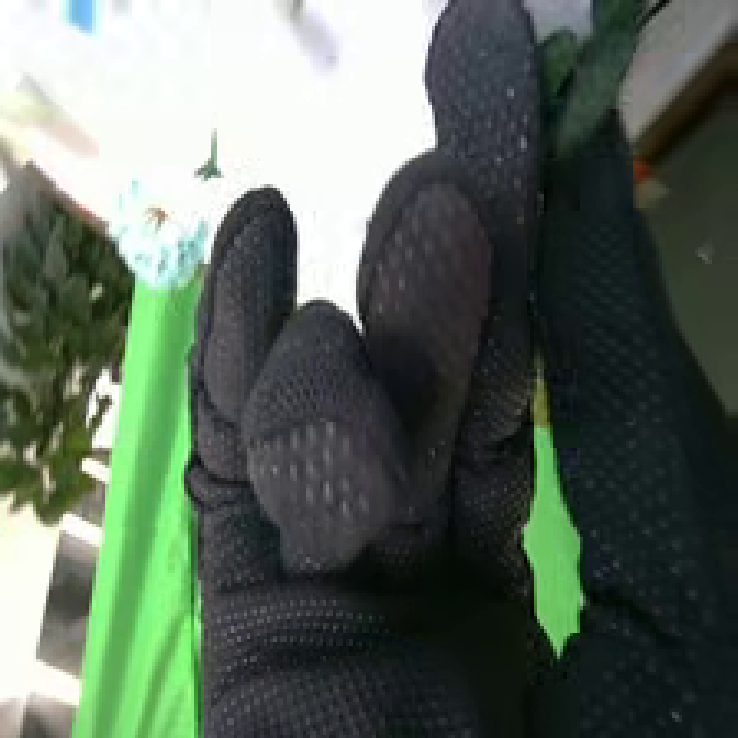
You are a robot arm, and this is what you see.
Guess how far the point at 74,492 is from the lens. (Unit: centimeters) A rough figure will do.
Estimated at 247 centimeters.

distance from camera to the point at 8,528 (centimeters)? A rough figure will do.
Roughly 261 centimeters.

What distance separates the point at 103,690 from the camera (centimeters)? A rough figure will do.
It's roughly 114 centimeters from the lens.

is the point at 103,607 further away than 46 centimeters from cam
yep

